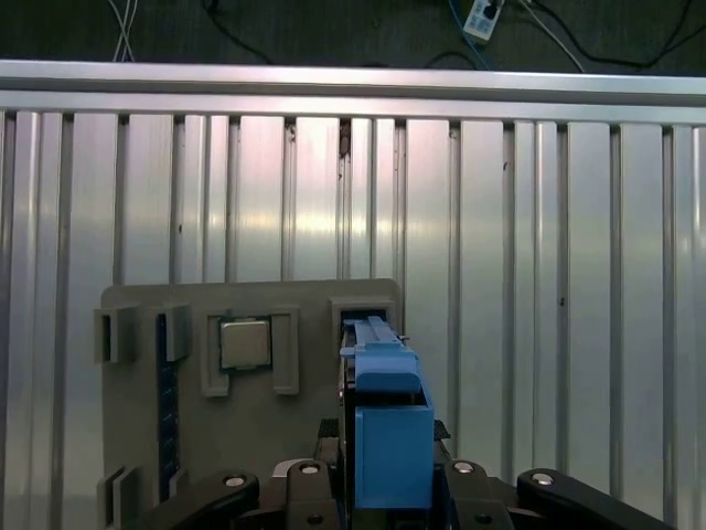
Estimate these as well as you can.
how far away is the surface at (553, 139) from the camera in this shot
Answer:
321 mm.
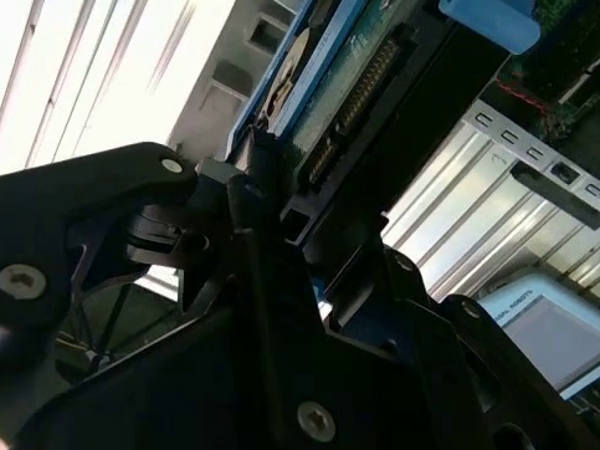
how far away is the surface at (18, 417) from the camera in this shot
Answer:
60 mm.
